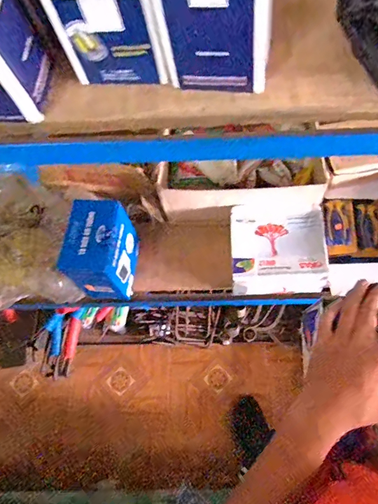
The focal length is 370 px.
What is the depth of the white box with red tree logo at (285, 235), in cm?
80.0
